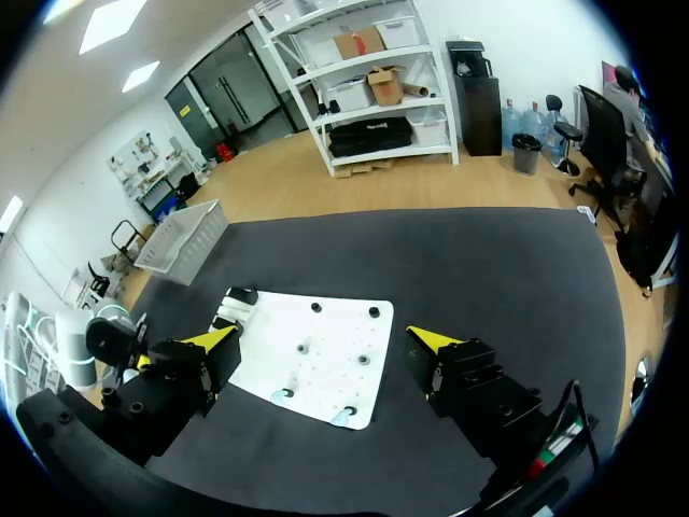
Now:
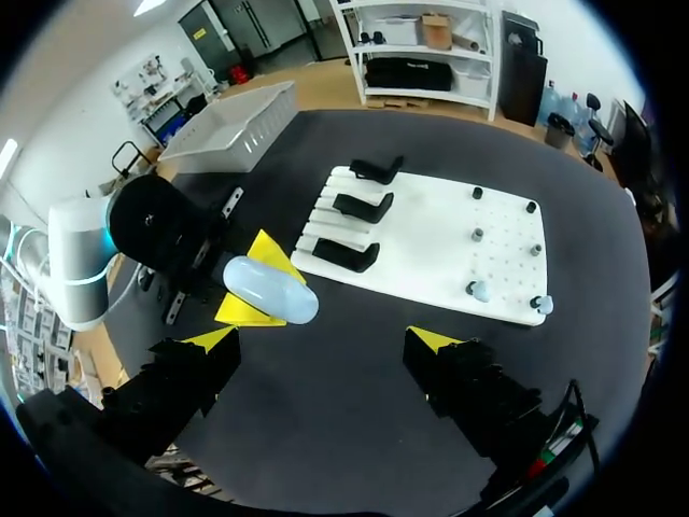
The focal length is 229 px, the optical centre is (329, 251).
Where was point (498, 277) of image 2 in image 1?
[318, 385]
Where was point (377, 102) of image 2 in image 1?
[344, 172]
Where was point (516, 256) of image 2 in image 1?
[341, 366]
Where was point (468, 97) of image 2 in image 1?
[429, 146]
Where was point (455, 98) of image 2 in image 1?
[417, 151]
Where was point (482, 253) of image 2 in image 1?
[306, 364]
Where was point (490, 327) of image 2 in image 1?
[307, 424]
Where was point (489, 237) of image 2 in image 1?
[317, 349]
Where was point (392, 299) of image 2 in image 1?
[243, 393]
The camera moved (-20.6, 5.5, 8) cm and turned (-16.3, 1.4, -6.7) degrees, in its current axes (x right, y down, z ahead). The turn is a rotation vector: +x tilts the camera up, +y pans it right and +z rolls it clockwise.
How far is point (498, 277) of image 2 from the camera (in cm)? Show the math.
In image 1: (318, 385)
Lens distortion: too large to triangulate
Depth by eye ≈ 18.5 cm
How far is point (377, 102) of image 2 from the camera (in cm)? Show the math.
In image 1: (344, 172)
Lens distortion: too large to triangulate
Depth by eye ≈ 164.9 cm
